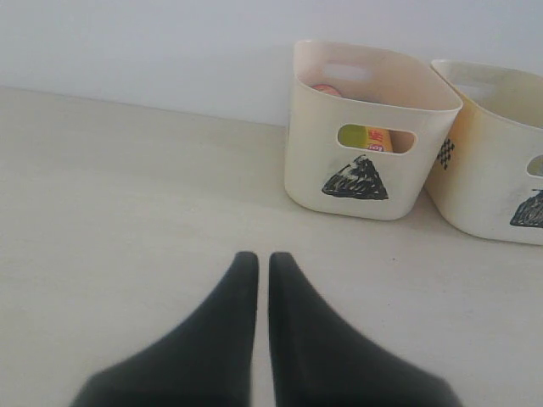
Query: Range to point (448, 21)? No need to be exact. Spell it out.
Result: twenty-three inches
Query: Point (369, 181) vs point (146, 91), which is nearer the lens?
Result: point (369, 181)
Query: Point (199, 277) nearer to the lens than point (41, 359)? (yes/no)
Result: no
Query: Depth estimate for point (444, 302), please. No need to be exact. Spell it out.
Result: fifteen inches
Query: What depth does the camera see point (333, 66) at? No need to be exact. Spell it out.
Result: twenty-four inches
